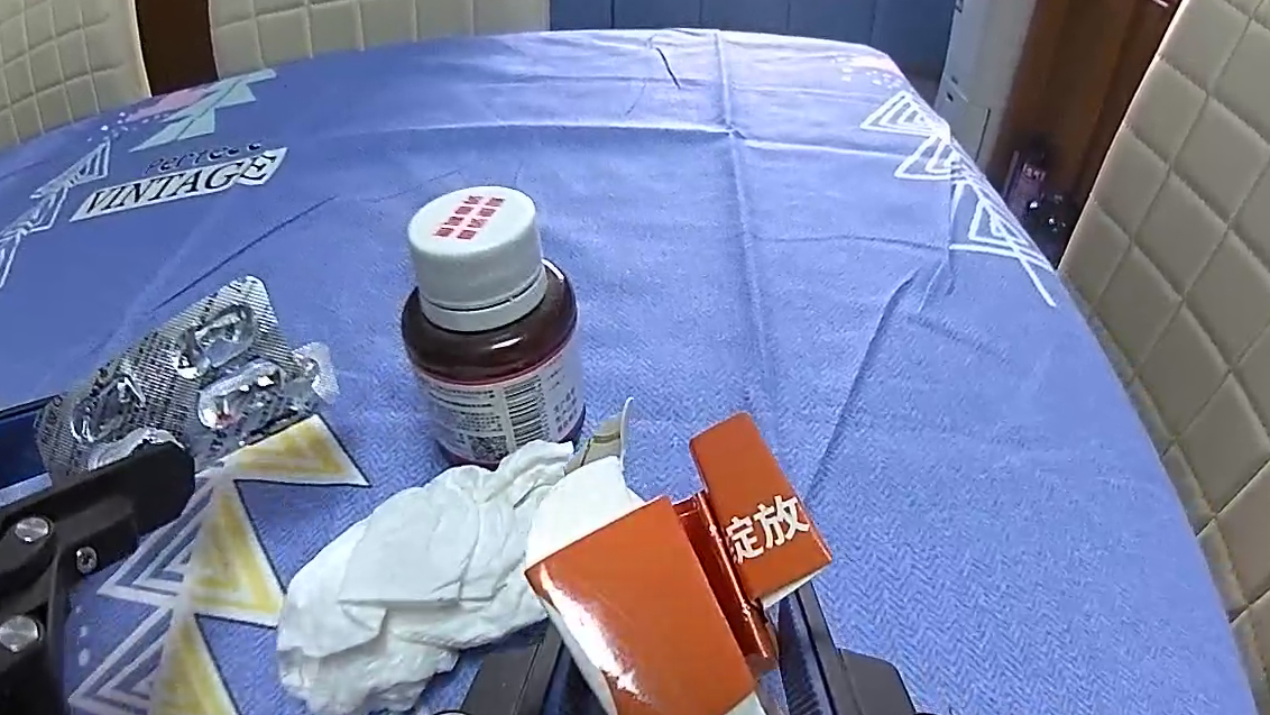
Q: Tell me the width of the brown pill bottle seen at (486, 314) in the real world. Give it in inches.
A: Roughly 1.6 inches.
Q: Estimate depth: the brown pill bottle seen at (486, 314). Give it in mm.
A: Roughly 146 millimeters.
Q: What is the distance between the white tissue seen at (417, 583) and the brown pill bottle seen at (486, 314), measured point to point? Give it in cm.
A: Roughly 6.0 centimeters.
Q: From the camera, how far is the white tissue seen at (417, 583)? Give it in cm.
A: Roughly 13.5 centimeters.
